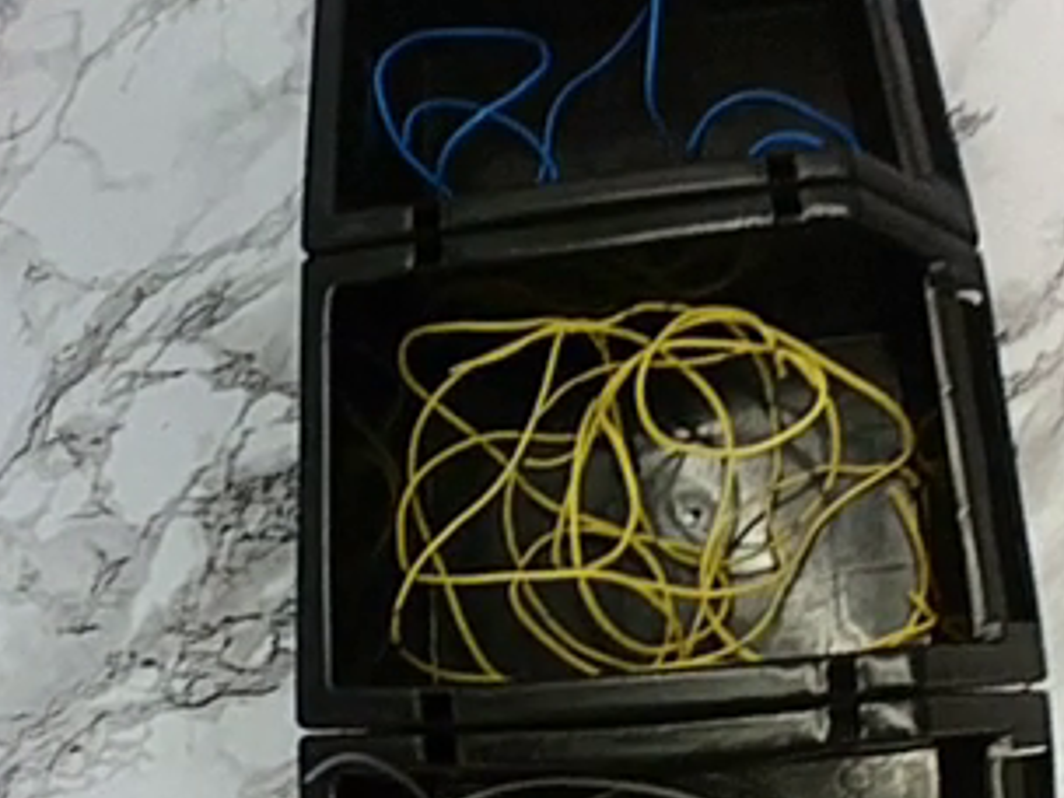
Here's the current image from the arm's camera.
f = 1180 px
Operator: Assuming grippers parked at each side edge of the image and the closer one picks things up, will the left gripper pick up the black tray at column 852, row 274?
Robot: no
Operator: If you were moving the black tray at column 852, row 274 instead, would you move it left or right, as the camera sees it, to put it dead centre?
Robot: left
